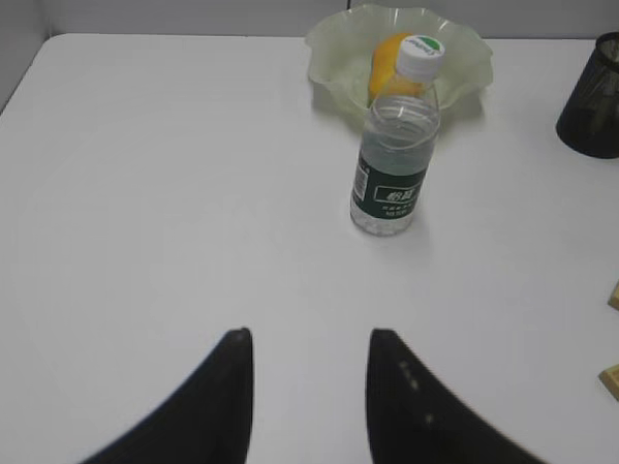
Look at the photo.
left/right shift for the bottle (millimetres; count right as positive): 71
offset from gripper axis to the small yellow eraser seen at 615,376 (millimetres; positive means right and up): 220, -151
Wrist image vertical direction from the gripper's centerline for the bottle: up
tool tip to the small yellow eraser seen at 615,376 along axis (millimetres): 203
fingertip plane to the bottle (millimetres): 274
